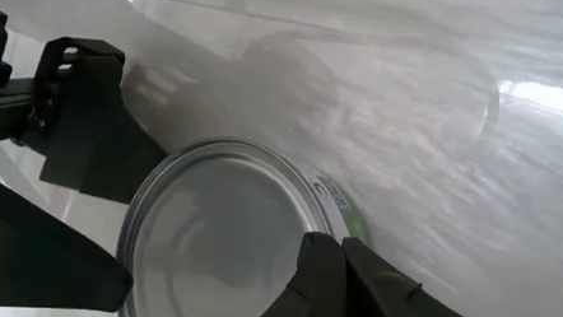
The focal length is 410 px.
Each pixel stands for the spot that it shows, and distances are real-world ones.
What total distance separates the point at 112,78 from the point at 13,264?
105 millimetres

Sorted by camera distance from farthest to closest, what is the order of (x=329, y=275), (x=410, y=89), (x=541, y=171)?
(x=410, y=89) > (x=541, y=171) > (x=329, y=275)

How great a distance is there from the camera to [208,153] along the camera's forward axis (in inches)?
5.10

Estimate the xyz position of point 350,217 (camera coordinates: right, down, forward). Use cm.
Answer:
(2.2, 1.8, 12.6)

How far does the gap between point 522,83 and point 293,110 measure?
2.96 inches

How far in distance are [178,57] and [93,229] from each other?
0.095 meters

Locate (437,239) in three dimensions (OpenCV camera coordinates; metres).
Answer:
(0.047, 0.025, 0.120)

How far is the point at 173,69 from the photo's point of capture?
0.191 meters

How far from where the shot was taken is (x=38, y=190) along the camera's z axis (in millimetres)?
237

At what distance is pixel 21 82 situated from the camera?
174 mm

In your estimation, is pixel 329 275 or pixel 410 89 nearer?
pixel 329 275

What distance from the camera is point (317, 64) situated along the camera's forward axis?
150 millimetres

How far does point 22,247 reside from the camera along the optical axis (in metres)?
0.099

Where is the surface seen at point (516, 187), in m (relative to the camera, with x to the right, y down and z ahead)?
(0.066, 0.008, 0.111)

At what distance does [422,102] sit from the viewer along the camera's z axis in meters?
0.128

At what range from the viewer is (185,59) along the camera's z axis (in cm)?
18.8

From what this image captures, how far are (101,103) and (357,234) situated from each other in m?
0.115

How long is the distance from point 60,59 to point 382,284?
0.163 metres

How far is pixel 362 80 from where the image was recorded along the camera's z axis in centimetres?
14.0

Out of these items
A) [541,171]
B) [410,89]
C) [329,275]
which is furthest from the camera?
[410,89]

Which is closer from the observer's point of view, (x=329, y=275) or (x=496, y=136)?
(x=329, y=275)

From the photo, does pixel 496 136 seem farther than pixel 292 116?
No

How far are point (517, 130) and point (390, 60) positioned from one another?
4.5cm
